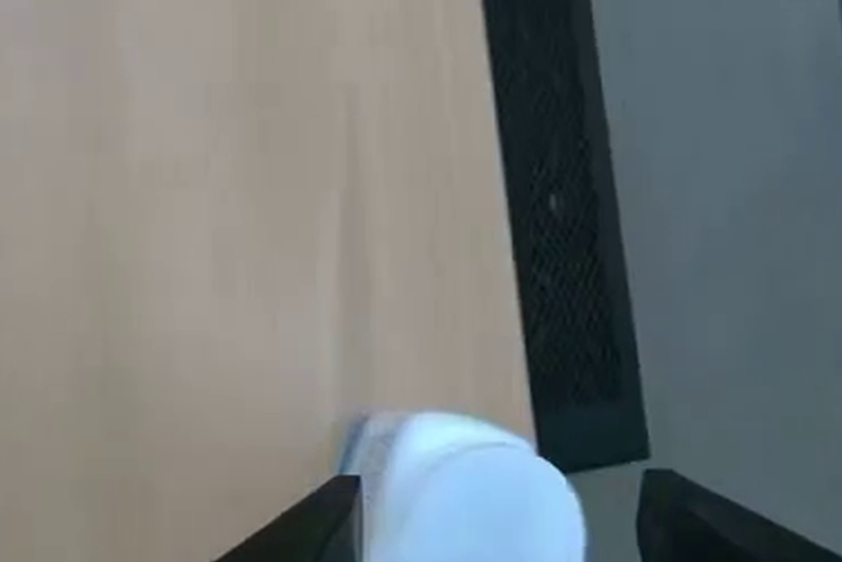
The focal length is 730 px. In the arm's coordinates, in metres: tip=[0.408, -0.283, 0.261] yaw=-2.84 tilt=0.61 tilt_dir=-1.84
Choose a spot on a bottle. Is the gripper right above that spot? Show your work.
Bottle: at (471, 529)
Going straight down, the gripper lands at: (418, 500)
Gap right in the image ~ 0.011 m
Gap up in the image ~ -0.005 m
Image right, in the arm's axes = (cos(yaw), sin(yaw)) = (cos(-2.84), sin(-2.84)) = (-0.955, -0.297)
Image up, in the arm's axes = (-sin(yaw), cos(yaw)) = (0.297, -0.955)
Move = gap right * image right + gap up * image up = 0.011 * (-0.955, -0.297) + (-0.005) * (0.297, -0.955) = (-0.012, 0.002) m
Goal = tip + move = (0.408, -0.283) + (-0.012, 0.002) = (0.396, -0.281) m
Distance to move = sqrt((-0.012)**2 + 0.002**2) = 0.012 m
Lined up (within 0.02 m)? 0.012 < 0.02, so yes
